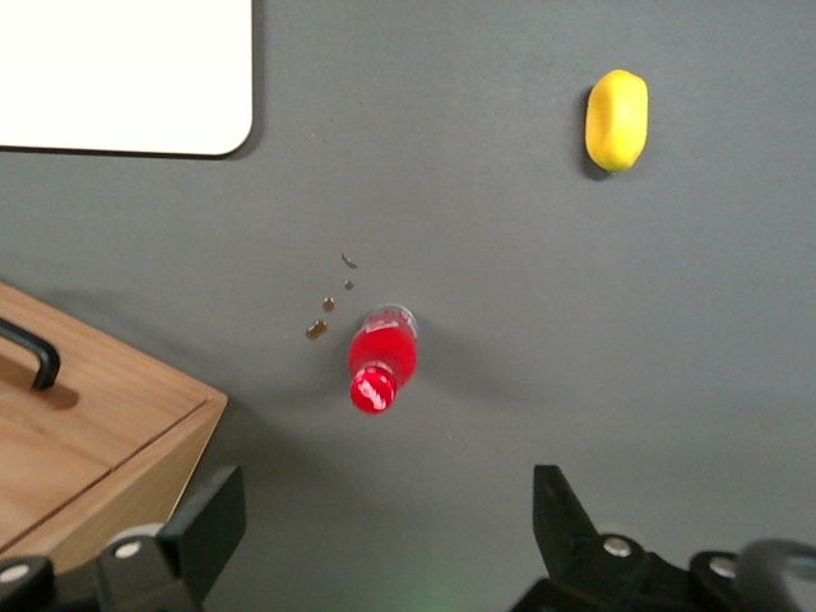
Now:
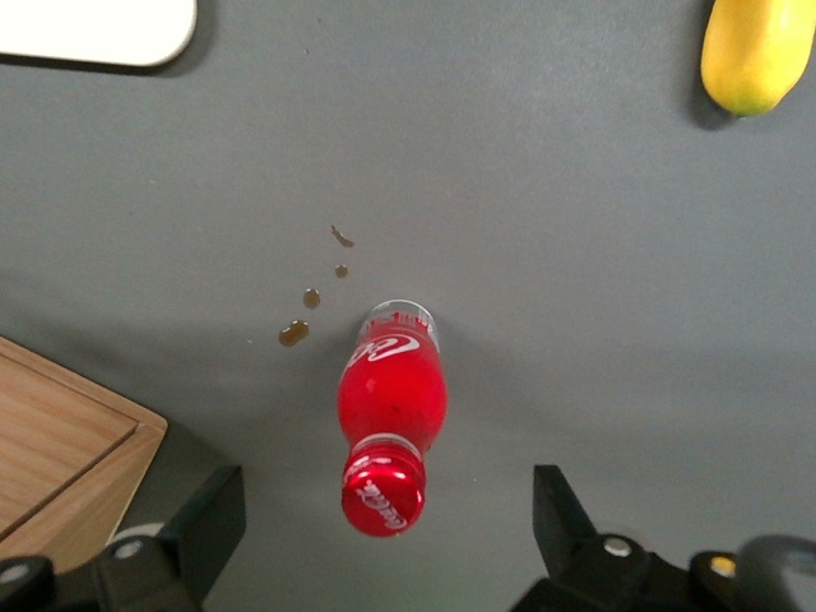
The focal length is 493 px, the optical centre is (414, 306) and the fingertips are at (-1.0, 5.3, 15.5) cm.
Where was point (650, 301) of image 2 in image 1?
[571, 301]
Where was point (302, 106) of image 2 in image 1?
[320, 175]
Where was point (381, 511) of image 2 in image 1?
[371, 398]
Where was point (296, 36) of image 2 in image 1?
[316, 131]
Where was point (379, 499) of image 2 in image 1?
[370, 391]
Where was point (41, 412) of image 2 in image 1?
[147, 383]
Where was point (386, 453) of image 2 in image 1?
[374, 369]
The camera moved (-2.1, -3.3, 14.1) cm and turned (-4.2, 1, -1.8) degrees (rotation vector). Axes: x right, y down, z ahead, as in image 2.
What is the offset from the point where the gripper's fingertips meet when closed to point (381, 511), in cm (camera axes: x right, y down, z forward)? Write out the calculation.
Same point in image 1: (371, 398)
Lens distortion: small
Corrected for the turn = (371, 398) rotated by (4.2, -1, 1.8) degrees = (361, 360)
Disparity in y = 360 - 511 = -151 px
Pixels from centre = 360 - 306 = 54 px
Depth = (focal length · move down - pixels from centre · move ahead) / disparity = (493 · (-3.3) - 54 · 14.1) / (-151) = (-1626.9 - 761.4) / (-151) = -2388.3 / (-151) = 15.8 cm
Right of the camera = (x - centre x) · depth / focal length = (381 - 414) · 15.8 / 493 = -1.1 cm
Down from the camera = (y - centre y) · depth / focal length = (511 - 306) · 15.8 / 493 = 6.6 cm
Offset = (right, down, depth) - fingertips = (-1.1, 6.6, 15.8) - (-1.0, 5.3, 15.5) = (-0.1, 1.3, 0.3) cm
Would closing now pinch that exact spot? maybe
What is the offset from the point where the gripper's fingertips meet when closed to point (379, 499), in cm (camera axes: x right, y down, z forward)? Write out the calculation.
Same point in image 1: (370, 391)
Lens distortion: small
Corrected for the turn = (370, 391) rotated by (4.2, -1, 1.8) degrees = (360, 353)
Disparity in y = 353 - 499 = -146 px
Pixels from centre = 353 - 306 = 47 px
Depth = (focal length · move down - pixels from centre · move ahead) / disparity = (493 · (-3.3) - 47 · 14.1) / (-146) = (-1626.9 - 662.7) / (-146) = -2289.6 / (-146) = 15.7 cm
Right of the camera = (x - centre x) · depth / focal length = (379 - 414) · 15.7 / 493 = -1.1 cm
Down from the camera = (y - centre y) · depth / focal length = (499 - 306) · 15.7 / 493 = 6.1 cm
Offset = (right, down, depth) - fingertips = (-1.1, 6.1, 15.7) - (-1.0, 5.3, 15.5) = (-0.1, 0.8, 0.2) cm
Would closing now pinch that exact spot? yes
